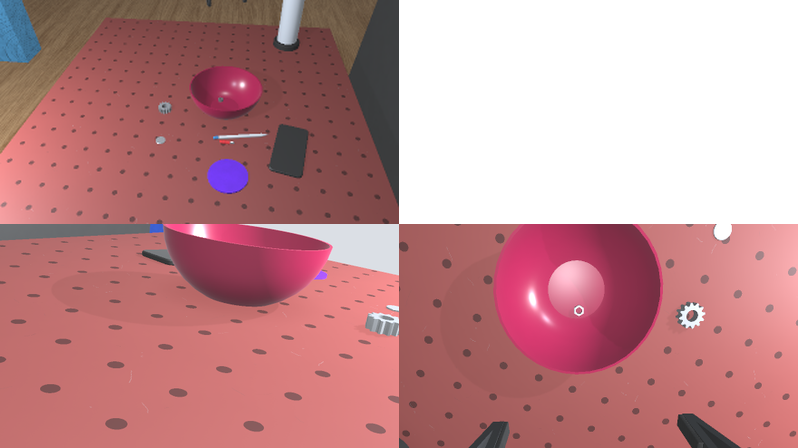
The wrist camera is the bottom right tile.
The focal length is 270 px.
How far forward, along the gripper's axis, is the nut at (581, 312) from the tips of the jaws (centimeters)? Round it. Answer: 27
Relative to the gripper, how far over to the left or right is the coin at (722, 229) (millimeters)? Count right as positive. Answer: 193
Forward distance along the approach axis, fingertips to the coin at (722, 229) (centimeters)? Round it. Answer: 28
